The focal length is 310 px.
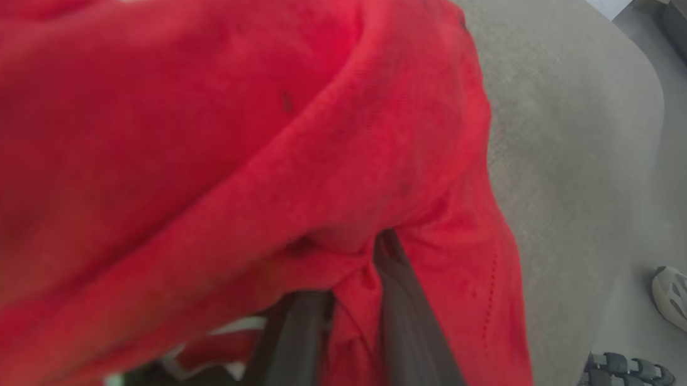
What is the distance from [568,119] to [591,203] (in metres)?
0.07

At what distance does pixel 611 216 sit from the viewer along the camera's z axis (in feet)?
0.60

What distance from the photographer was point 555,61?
250 mm

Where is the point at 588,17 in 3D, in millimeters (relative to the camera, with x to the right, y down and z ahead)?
(271, -195, 314)

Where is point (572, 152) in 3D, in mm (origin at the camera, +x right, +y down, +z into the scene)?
(159, -28, 202)

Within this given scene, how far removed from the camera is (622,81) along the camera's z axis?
269mm

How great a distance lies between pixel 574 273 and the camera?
155 mm

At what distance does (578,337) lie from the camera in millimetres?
142

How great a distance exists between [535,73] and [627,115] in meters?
0.10

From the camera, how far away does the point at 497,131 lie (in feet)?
0.61

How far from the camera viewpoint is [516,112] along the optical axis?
202mm

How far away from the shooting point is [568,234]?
0.17 meters

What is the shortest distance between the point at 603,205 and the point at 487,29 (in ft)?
0.52

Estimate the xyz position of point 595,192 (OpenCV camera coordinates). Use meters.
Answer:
(0.166, 0.000, 0.190)

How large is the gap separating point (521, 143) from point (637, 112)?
0.545ft

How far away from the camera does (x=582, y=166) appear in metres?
0.20
